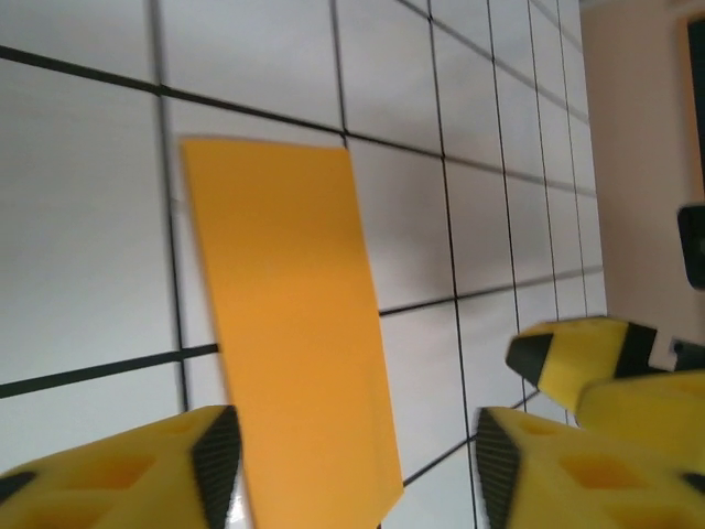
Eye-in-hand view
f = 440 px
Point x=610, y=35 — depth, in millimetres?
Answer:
635 millimetres.
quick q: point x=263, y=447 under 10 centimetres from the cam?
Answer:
No.
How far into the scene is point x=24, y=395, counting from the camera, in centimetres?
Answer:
12.8 centimetres.
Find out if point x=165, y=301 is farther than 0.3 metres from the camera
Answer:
No.
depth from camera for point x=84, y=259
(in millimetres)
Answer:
141 millimetres.
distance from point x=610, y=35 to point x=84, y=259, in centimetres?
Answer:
76.2 centimetres.
